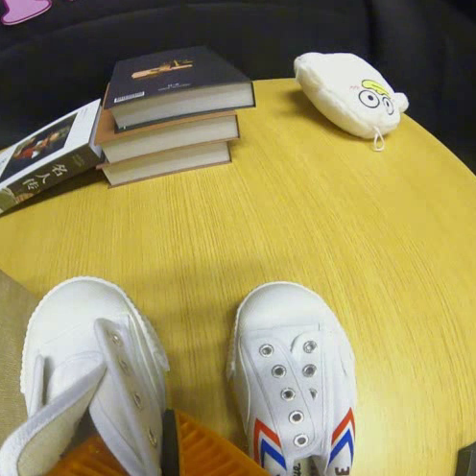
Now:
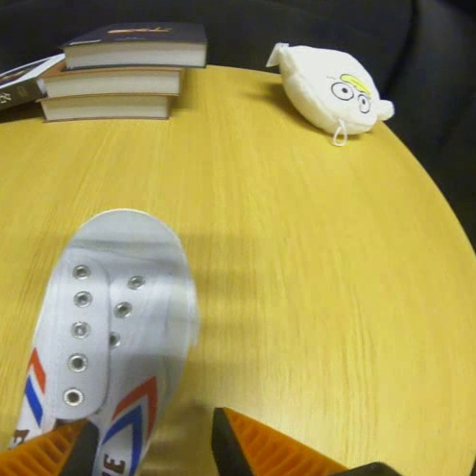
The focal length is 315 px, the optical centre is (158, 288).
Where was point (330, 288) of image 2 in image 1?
[423, 294]
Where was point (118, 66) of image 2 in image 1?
[170, 121]
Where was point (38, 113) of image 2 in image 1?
[100, 179]
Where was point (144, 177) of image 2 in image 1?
[247, 230]
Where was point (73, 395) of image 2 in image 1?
[301, 439]
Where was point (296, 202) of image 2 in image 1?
[375, 225]
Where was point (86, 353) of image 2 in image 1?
[299, 408]
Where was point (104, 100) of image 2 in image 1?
[166, 156]
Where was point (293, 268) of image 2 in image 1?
[394, 286]
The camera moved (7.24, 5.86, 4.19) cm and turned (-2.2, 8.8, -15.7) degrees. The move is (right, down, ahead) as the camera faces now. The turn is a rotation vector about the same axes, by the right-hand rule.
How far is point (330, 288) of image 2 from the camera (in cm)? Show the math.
Same point in image 1: (423, 294)
Lens distortion: too large to triangulate
Estimated depth: about 20.6 cm
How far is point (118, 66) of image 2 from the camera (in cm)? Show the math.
Same point in image 1: (170, 121)
Lens distortion: too large to triangulate
Estimated depth: about 26.5 cm
